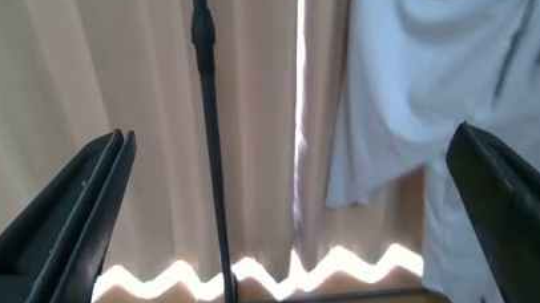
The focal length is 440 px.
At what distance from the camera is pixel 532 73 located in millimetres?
593

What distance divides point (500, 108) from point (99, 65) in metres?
0.698

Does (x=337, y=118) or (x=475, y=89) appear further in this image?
(x=337, y=118)

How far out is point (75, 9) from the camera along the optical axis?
2.472 feet

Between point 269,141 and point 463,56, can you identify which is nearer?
point 463,56

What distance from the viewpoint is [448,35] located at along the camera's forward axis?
683 mm

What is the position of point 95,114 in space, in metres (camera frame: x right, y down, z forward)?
(-0.370, -0.077, 0.905)

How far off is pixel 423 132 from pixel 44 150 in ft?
2.712

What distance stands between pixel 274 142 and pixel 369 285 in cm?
55.0

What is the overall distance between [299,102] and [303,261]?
523mm

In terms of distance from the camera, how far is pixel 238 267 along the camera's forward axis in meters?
1.279

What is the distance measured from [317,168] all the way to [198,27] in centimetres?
50.7

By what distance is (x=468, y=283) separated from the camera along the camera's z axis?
84.9 cm

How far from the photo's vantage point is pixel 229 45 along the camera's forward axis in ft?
2.877

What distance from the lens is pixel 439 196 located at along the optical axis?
0.813 metres

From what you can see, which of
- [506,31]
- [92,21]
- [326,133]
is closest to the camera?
[506,31]

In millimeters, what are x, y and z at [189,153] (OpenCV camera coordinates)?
(-187, 5, 998)

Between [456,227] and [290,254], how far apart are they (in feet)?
1.703

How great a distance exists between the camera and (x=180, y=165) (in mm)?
1048

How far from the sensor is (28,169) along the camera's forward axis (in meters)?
1.021

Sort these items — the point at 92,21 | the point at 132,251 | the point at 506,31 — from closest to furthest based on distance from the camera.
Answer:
the point at 506,31 < the point at 92,21 < the point at 132,251

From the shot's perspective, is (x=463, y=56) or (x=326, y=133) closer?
(x=463, y=56)

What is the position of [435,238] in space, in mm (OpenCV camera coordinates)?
(332, 176, 876)
